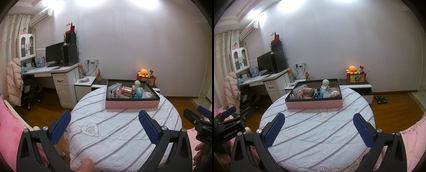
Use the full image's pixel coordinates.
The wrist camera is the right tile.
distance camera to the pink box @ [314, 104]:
0.376 m
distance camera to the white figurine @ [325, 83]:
0.502 m
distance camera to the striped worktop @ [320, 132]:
0.263 m
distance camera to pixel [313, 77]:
1.598 m
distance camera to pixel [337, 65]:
1.422 m
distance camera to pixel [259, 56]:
1.552 m
